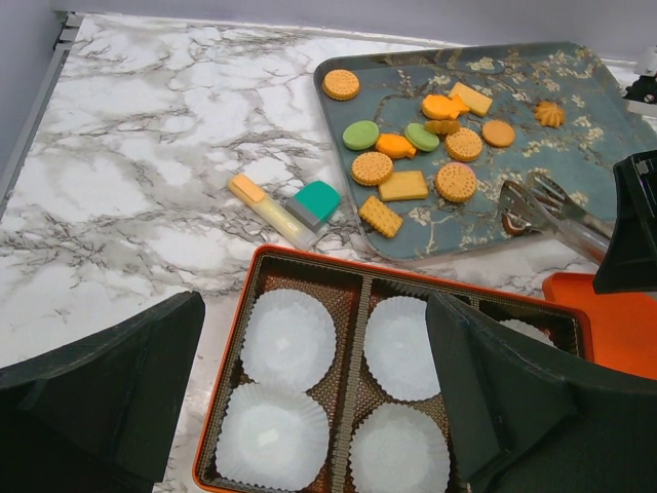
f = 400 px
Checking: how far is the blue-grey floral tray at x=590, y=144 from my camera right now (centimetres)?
~54.3 cm
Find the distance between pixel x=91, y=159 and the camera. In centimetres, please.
~45.3 cm
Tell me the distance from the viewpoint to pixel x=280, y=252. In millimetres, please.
~374 mm
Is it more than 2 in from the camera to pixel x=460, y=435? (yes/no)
Yes
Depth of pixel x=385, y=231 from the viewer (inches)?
~17.0 in
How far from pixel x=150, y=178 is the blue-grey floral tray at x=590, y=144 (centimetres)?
~56.8 cm
